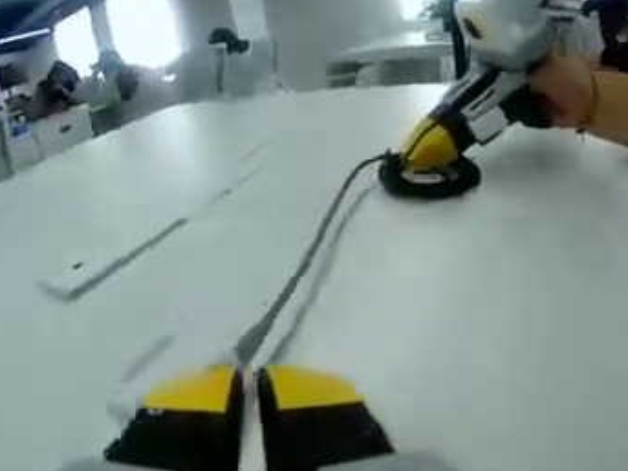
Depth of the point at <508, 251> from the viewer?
22.3 centimeters

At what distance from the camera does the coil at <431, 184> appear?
30.9 centimeters

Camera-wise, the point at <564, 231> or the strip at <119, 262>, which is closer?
The point at <564, 231>

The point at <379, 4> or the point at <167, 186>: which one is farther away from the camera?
The point at <379, 4>

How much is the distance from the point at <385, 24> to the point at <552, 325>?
502.5 centimeters

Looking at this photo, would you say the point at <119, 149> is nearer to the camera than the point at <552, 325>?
Nope

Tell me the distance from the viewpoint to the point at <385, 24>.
434.1 centimeters

